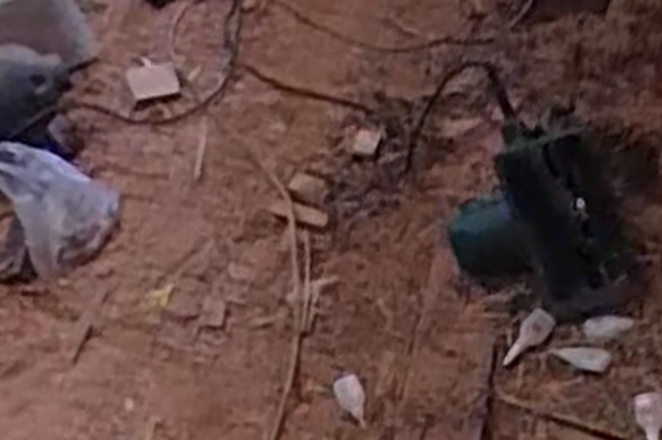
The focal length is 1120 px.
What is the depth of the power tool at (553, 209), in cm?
156.6
